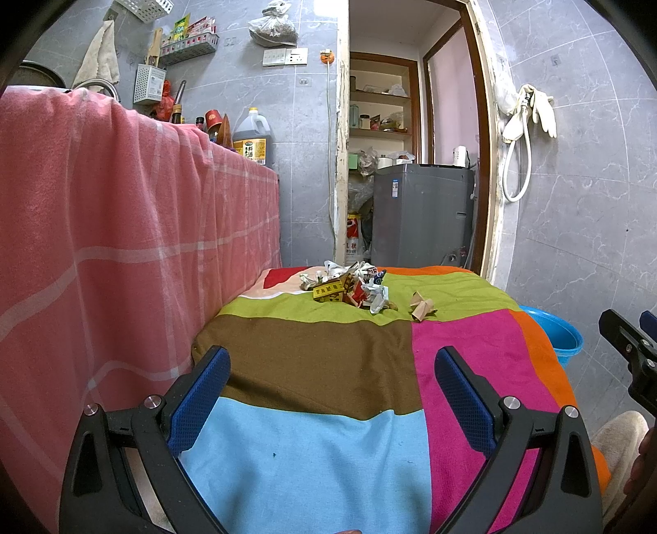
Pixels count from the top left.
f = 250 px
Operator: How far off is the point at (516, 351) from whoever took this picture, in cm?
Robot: 24.0 centimeters
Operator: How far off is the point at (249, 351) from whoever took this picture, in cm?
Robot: 24.1 centimeters
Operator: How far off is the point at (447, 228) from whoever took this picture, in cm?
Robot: 130.5 centimeters
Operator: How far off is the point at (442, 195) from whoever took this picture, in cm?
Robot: 124.7 centimeters
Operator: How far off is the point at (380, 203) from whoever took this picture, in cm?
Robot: 154.1 centimeters
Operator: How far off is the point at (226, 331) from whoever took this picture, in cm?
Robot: 26.7 centimeters
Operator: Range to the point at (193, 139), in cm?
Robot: 21.0 centimeters
